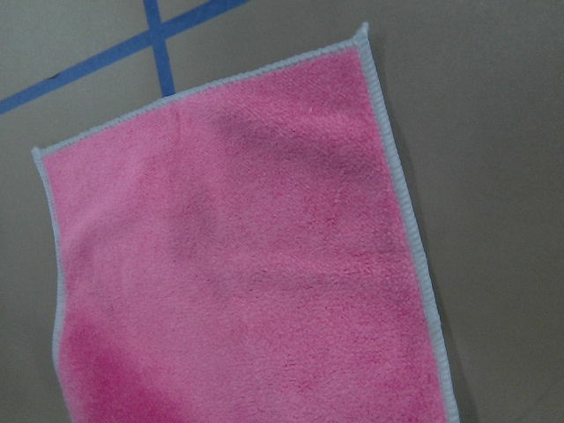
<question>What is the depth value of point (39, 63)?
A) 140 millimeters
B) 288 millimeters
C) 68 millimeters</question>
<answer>B) 288 millimeters</answer>
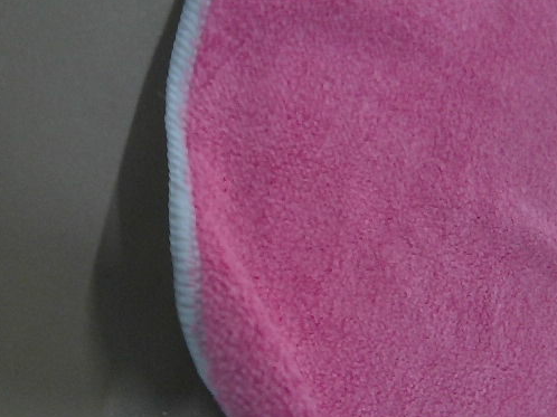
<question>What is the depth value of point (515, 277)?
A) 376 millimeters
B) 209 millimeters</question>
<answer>B) 209 millimeters</answer>
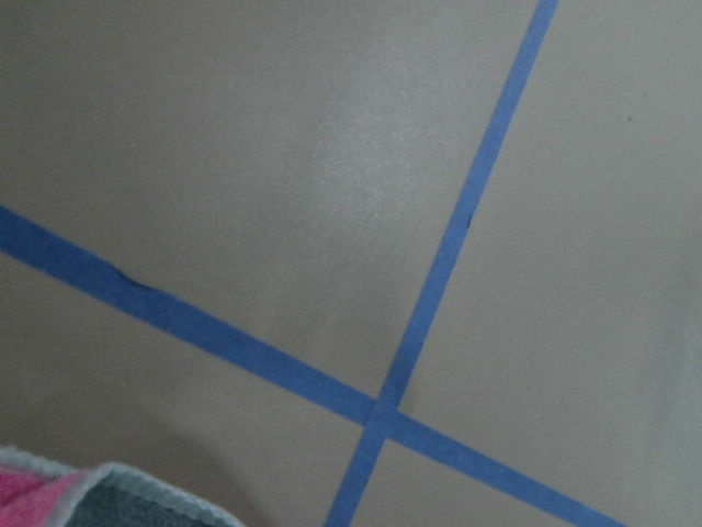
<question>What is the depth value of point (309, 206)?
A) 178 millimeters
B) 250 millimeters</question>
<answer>A) 178 millimeters</answer>
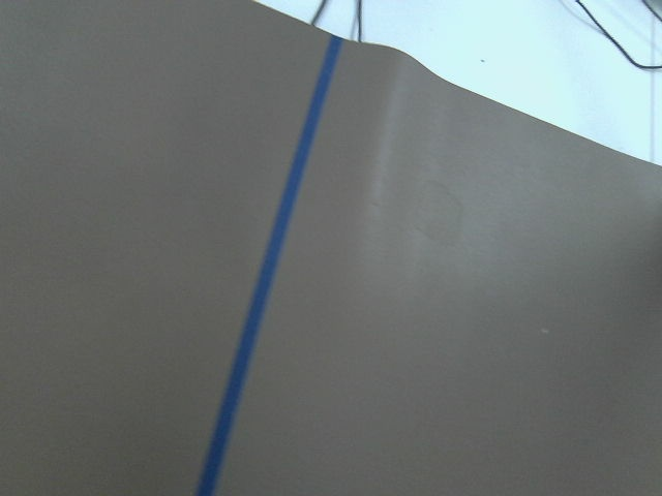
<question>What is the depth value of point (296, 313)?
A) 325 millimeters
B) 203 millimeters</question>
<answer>A) 325 millimeters</answer>
